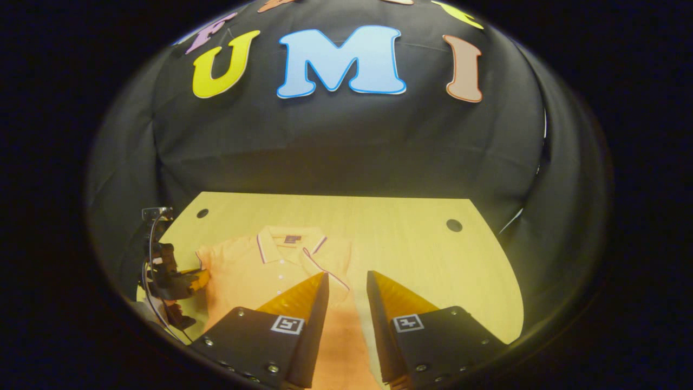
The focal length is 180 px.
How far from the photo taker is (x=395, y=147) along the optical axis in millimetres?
473

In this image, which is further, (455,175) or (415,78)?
(455,175)

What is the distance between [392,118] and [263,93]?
1.297 feet

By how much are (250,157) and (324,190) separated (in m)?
0.285

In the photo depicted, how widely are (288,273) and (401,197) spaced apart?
44.4 centimetres

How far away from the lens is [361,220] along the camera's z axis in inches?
18.54

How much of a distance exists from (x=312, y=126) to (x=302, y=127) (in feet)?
0.091

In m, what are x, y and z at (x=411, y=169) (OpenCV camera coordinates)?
(0.201, -0.107, 0.513)

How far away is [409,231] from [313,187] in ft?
1.112

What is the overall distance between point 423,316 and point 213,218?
61.7 centimetres

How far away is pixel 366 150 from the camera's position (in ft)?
1.589

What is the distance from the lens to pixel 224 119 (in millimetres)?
423

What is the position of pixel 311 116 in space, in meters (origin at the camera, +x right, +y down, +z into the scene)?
(-0.100, -0.263, 0.427)

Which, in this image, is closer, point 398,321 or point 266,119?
point 398,321

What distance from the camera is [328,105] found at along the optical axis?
0.407 metres

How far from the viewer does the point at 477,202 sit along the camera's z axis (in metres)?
0.542

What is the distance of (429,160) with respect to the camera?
0.491m

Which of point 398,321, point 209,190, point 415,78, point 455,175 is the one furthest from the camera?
point 209,190

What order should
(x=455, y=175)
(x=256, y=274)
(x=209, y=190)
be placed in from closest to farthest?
1. (x=256, y=274)
2. (x=455, y=175)
3. (x=209, y=190)

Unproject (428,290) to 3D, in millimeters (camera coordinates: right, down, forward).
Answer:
(159, 203, 269)

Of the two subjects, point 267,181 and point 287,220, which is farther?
point 267,181

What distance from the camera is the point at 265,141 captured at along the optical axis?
1.551 ft

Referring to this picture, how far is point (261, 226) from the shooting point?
436 mm
